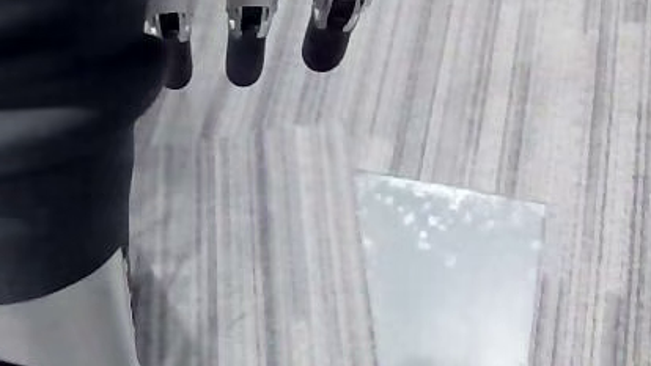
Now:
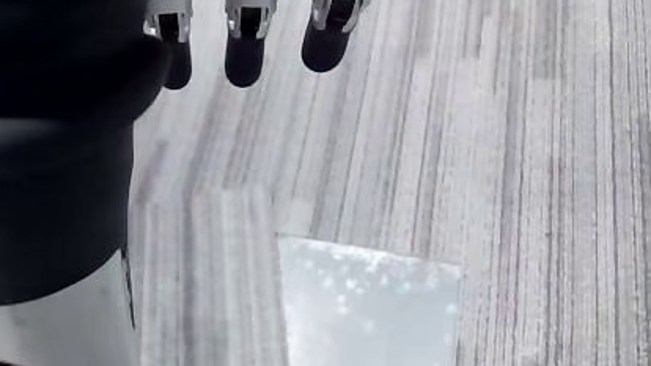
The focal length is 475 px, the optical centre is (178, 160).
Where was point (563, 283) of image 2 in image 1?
[648, 223]
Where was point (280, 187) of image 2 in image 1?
[358, 124]
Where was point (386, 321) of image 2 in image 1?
[470, 256]
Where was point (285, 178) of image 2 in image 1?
[363, 114]
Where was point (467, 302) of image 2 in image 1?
[553, 239]
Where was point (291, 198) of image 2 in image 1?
[370, 135]
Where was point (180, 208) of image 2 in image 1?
[250, 142]
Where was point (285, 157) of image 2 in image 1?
[362, 93]
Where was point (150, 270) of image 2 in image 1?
[222, 203]
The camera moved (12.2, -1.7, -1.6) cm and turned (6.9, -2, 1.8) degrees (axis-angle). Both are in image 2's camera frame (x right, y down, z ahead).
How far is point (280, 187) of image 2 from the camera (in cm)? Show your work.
Same point in image 1: (358, 124)
Lens distortion: small
With the camera's turn undone = (358, 124) rotated by (-6.9, 2, -1.8) degrees = (376, 175)
Disparity in x = 376 - 280 = 96 px
Pixels from centre = 376 - 178 = 198 px
Depth = (focal length * move right - pixels from centre * move ahead) / disparity = (475 * 12.2 - 198 * (-1.6)) / 96 = (5795 - (-316.8)) / 96 = 6111.8 / 96 = 63.7 cm
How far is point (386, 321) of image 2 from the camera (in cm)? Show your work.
Same point in image 1: (470, 256)
Lens distortion: small
With the camera's turn undone = (470, 256) rotated by (-6.9, 2, -1.8) degrees = (507, 310)
Disparity in x = 507 - 386 = 121 px
Pixels from centre = 507 - 178 = 329 px
Depth = (focal length * move right - pixels from centre * move ahead) / disparity = (475 * 12.2 - 329 * (-1.6)) / 121 = (5795 - (-526.4)) / 121 = 6321.4 / 121 = 52.2 cm
